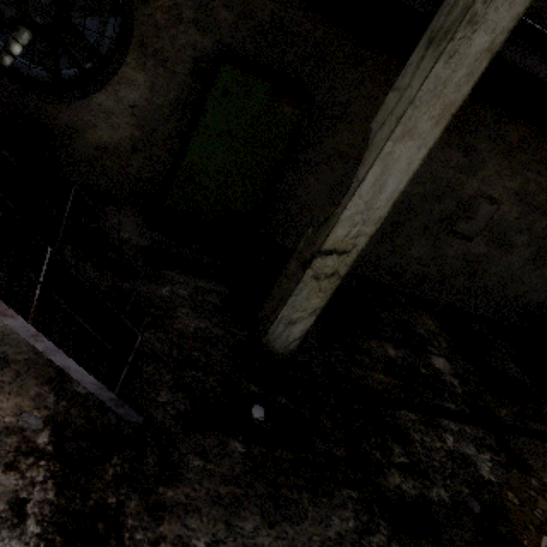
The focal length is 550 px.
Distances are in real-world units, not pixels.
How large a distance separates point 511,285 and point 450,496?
6.09m

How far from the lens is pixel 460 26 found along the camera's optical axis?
5.15 meters

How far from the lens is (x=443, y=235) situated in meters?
10.3

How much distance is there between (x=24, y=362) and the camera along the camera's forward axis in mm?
4849

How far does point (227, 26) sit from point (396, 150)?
10.7 ft

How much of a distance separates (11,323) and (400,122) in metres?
3.91

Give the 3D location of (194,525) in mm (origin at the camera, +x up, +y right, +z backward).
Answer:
(-2115, -662, -4298)

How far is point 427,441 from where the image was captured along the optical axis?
22.9 ft

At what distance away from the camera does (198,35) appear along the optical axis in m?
7.51

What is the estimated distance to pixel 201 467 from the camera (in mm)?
4850

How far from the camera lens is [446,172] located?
9539mm

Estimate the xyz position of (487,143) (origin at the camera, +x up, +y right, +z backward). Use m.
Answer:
(1.95, 3.30, -9.41)

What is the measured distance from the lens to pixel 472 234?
10.4 metres

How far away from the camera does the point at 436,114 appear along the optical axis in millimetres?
5545

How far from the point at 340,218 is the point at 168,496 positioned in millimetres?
3281

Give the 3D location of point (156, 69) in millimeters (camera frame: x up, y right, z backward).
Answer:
(2657, -1601, -7608)
